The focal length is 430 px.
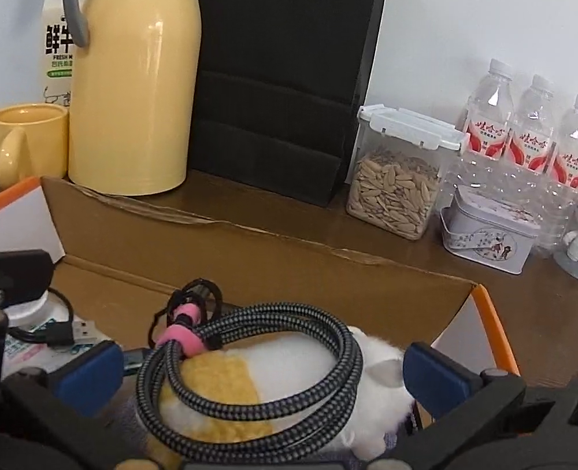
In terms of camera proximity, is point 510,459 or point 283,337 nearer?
point 510,459

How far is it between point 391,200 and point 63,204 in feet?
1.098

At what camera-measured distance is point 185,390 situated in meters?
0.146

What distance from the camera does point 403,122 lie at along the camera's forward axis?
17.01 inches

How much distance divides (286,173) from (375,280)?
26.0 centimetres

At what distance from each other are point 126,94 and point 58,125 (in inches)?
3.70

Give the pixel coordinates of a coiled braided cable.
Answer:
(253, 381)

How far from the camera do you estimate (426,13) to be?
1.606 feet

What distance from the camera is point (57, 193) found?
0.286 meters

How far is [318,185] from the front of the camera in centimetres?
50.2

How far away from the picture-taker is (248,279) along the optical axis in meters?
0.292

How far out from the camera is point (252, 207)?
47.2 centimetres

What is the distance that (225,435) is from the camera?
5.20 inches

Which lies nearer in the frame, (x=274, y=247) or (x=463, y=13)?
(x=274, y=247)

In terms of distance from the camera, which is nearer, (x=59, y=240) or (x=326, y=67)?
(x=59, y=240)

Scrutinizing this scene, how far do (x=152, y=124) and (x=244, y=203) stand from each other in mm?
134

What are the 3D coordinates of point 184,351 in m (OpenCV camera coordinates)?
(-0.044, 0.050, 0.176)

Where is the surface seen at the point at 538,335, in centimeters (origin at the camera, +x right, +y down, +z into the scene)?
(24.2, 9.4, 35.6)
